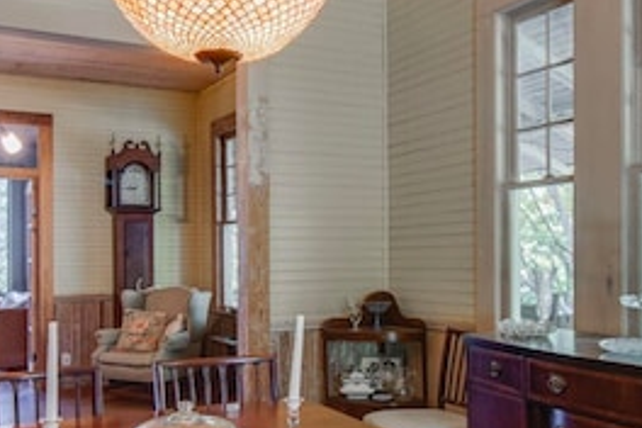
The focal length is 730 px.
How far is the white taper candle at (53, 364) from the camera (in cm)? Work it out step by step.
Edge pixels: (52, 320), (52, 421)
Actual span ≈ 22.6 cm
Apparent span = 421 - 320 = 101 px
Distance from the camera = focal length * actual span / apparent span = 730 * 22.6 / 101 = 163.3 cm
